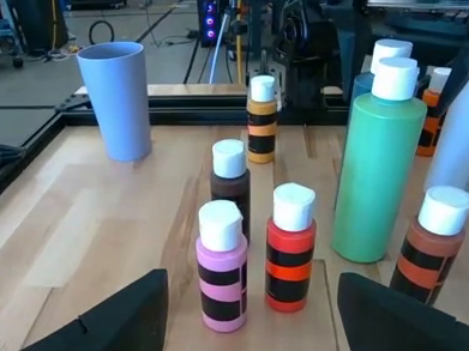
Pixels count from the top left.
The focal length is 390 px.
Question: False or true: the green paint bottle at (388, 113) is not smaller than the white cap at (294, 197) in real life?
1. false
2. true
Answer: 2.

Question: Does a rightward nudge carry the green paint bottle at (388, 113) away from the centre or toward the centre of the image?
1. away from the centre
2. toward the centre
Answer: 1.

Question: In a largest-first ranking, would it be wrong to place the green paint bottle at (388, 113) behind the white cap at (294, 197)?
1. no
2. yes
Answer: 2.

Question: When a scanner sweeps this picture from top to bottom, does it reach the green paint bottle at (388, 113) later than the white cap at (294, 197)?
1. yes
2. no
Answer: 2.

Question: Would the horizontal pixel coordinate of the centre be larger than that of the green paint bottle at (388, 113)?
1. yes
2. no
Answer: 2.

